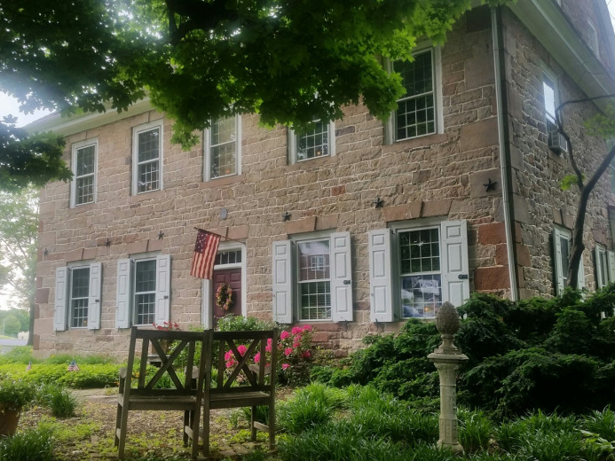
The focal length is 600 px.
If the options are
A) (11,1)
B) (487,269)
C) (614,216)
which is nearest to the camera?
(11,1)

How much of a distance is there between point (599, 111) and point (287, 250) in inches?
338

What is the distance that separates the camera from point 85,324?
46.5ft

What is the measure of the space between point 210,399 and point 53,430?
68.0 inches

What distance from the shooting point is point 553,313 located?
24.3 feet

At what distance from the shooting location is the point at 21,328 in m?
63.5

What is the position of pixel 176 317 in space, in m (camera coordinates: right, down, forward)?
(-2.72, 1.81, 12.38)

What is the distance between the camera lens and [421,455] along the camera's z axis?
4.28 meters

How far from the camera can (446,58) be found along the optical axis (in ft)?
32.0

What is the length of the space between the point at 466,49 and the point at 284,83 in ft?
14.0

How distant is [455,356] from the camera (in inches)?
179

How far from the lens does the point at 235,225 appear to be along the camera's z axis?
38.5ft

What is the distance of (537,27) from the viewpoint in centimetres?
1051

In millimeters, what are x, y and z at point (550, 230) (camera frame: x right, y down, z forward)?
(4187, -8, 10360)

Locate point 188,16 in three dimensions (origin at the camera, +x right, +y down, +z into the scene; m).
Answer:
(-1.27, -2.29, 6.39)

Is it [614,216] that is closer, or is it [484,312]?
[484,312]

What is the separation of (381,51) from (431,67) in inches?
117

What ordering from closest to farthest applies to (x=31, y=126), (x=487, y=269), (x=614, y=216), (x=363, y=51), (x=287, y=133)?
(x=363, y=51), (x=487, y=269), (x=287, y=133), (x=614, y=216), (x=31, y=126)

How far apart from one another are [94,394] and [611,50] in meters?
15.2

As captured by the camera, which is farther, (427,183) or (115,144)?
(115,144)

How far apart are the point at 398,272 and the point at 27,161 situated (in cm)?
572

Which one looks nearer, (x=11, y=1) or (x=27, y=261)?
(x=11, y=1)

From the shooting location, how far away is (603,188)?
13.5m
